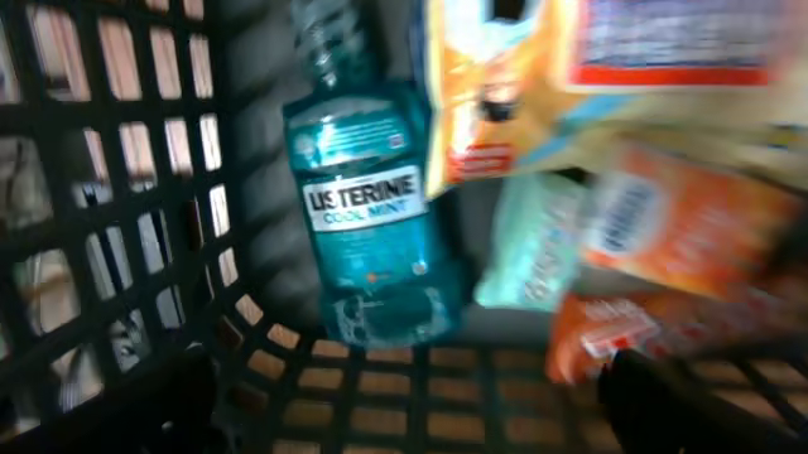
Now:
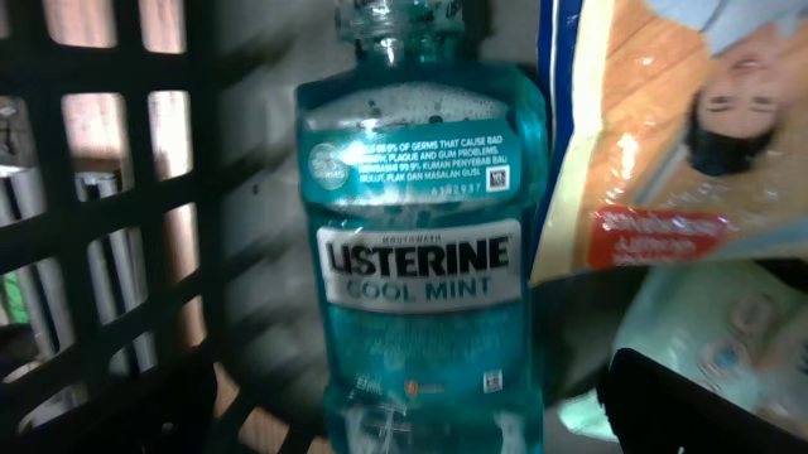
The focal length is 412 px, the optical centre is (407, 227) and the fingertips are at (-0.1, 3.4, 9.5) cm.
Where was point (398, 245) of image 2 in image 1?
[349, 187]
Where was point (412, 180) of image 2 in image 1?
[350, 147]
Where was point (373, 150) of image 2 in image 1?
[327, 134]
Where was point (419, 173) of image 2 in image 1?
[353, 143]
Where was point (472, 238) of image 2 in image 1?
[389, 177]
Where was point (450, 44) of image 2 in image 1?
[361, 73]
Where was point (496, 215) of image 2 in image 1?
[402, 163]
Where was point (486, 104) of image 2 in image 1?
[382, 102]
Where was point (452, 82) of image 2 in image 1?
[363, 93]
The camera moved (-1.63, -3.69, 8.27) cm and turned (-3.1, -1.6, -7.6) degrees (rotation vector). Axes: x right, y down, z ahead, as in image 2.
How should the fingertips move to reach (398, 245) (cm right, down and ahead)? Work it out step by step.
Match in image 1: (349, 187)
Lens distortion: small
With the camera's turn undone = (349, 187) rotated by (3.1, 1.6, 7.6) degrees = (368, 158)
Shift in y = 158 − 245 = -87 px
Pixels from centre = 158 − 227 = -69 px
Depth = (focal length × move down − pixels from centre × move ahead) ÷ shift = (412 × (-3.69) − (-69) × 8.27) ÷ (-87) = (-1520.28 − (-570.63)) ÷ (-87) = -949.65 ÷ (-87) = 10.9 cm
Right of the camera = (x − centre x) × depth ÷ focal length = (398 − 407) × 10.9 ÷ 412 = -0.2 cm
Down from the camera = (y − centre y) × depth ÷ focal length = (245 − 227) × 10.9 ÷ 412 = 0.5 cm
Offset = (right, down, depth) − fingertips = (-0.2, 0.5, 10.9) − (-0.1, 3.4, 9.5) = (-0.1, -2.9, 1.4) cm
Would the fingertips close on that exact spot? no
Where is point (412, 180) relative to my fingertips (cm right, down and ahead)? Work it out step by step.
Match in image 1: (350, 147)
Lens distortion: small
With the camera's turn undone = (350, 147) rotated by (3.1, 1.6, 7.6) degrees = (374, 118)
Shift in y = 118 − 180 = -62 px
Pixels from centre = 118 − 227 = -109 px
Depth = (focal length × move down − pixels from centre × move ahead) ÷ shift = (412 × (-3.69) − (-109) × 8.27) ÷ (-62) = (-1520.28 − (-901.43)) ÷ (-62) = -618.85 ÷ (-62) = 10.0 cm
Right of the camera = (x − centre x) × depth ÷ focal length = (412 − 407) × 10.0 ÷ 412 = 0.1 cm
Down from the camera = (y − centre y) × depth ÷ focal length = (180 − 227) × 10.0 ÷ 412 = -1.1 cm
Offset = (right, down, depth) − fingertips = (0.1, -1.1, 10.0) − (-0.1, 3.4, 9.5) = (0.2, -4.5, 0.5) cm
Would the fingertips close on that exact spot? no
